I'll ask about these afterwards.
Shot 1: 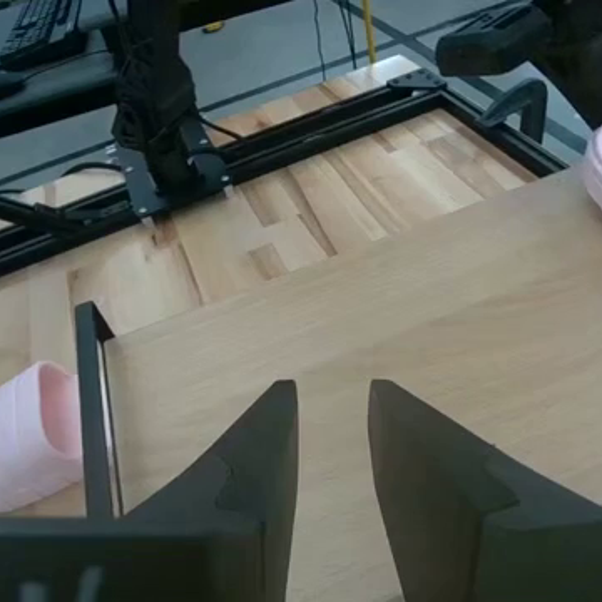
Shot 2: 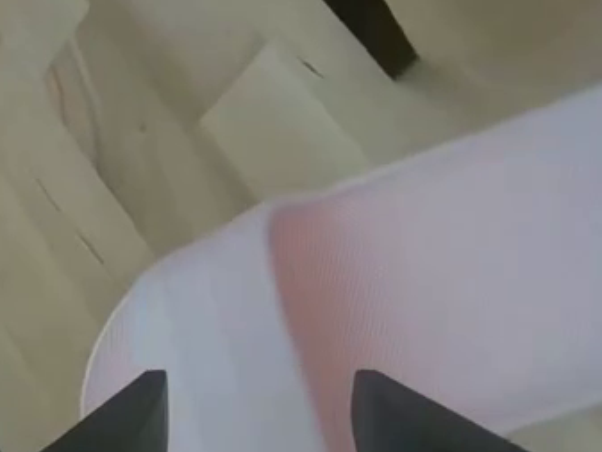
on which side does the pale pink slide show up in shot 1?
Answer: left
